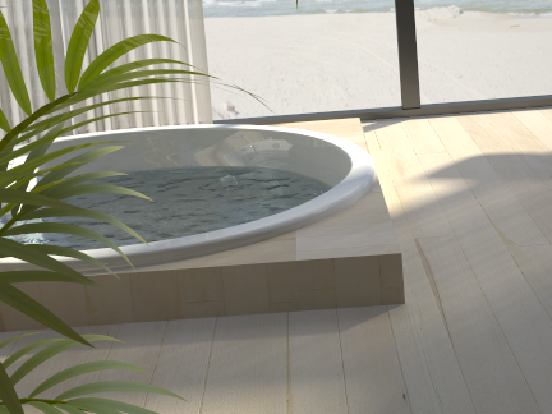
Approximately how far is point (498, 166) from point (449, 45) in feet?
37.2

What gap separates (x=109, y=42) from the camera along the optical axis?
15.3 ft

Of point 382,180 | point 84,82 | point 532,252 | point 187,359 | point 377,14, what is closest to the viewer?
point 84,82

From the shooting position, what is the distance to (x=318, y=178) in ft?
12.7

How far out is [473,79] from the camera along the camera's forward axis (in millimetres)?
15068

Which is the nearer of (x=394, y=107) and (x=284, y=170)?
(x=284, y=170)

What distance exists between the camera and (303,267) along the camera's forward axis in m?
2.73

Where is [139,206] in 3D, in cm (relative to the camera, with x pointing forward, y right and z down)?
(373, -44, 0)

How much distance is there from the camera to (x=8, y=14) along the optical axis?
15.4 ft

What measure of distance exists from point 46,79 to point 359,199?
2.24 meters

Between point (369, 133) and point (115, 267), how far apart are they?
2035 millimetres

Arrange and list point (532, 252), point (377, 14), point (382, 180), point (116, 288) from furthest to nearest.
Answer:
point (377, 14), point (382, 180), point (532, 252), point (116, 288)

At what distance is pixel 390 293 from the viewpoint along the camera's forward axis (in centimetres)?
275

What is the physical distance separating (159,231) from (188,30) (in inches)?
58.0

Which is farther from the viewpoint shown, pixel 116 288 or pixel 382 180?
pixel 382 180

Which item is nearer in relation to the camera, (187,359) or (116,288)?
(187,359)

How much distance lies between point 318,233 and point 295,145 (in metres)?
1.08

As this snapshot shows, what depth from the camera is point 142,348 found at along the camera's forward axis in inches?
103

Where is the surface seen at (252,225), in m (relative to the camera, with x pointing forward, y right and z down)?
(2.92, -0.06, 0.05)

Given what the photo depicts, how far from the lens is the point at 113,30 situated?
4.66 m

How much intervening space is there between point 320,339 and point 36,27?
5.66 feet

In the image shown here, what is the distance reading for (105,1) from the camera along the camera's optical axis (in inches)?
181

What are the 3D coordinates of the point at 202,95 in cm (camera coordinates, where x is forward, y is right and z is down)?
(475, -31, -47)
